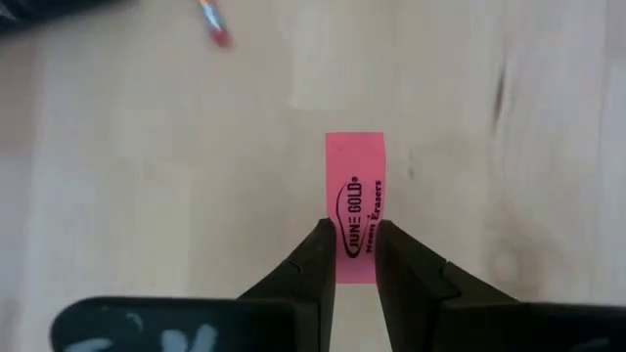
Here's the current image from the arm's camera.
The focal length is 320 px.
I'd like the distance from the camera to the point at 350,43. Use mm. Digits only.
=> 151
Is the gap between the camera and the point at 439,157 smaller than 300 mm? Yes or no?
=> Yes
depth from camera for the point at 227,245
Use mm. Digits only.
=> 153
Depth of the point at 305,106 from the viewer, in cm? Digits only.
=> 15.2
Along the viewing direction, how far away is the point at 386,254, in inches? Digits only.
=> 3.3
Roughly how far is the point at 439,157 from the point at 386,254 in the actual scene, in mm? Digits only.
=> 78
